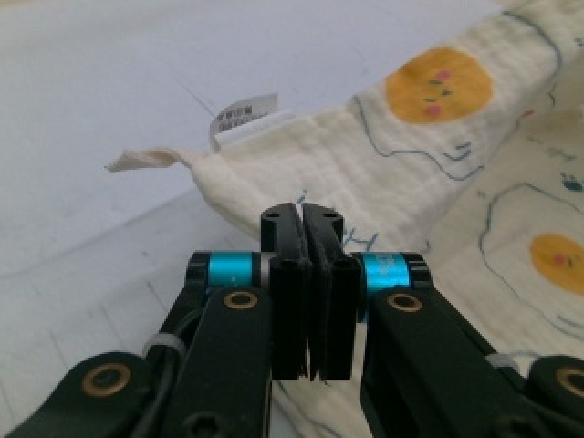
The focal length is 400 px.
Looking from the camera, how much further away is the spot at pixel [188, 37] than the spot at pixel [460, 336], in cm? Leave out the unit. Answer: 21.6
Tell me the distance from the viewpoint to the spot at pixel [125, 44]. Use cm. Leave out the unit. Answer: 26.4
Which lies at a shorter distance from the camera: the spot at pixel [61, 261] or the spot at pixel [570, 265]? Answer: spot at pixel [61, 261]
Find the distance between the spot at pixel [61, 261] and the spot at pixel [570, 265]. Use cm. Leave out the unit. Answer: 23.8
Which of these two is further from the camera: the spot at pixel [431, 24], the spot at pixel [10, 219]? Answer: spot at pixel [431, 24]
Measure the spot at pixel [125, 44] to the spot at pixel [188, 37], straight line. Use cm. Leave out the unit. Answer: 4.5
